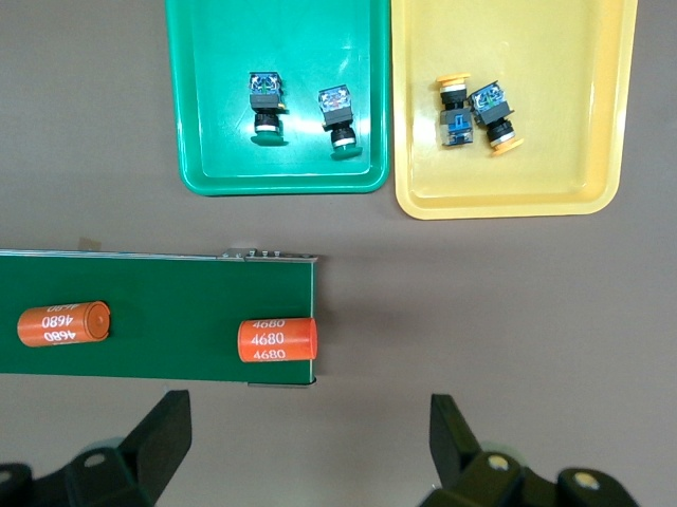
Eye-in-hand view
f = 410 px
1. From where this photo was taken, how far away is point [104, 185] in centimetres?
52.3 cm.
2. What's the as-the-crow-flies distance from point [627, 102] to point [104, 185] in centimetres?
65.8 cm.
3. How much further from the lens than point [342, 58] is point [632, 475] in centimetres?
9.9 cm.
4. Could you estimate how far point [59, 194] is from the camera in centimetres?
52.6 cm.
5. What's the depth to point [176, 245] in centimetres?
53.6 cm.
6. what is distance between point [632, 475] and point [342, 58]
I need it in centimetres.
70.1 cm.
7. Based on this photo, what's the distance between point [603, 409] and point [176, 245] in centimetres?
62.7 cm.
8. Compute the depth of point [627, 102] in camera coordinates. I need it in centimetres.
48.8 cm.
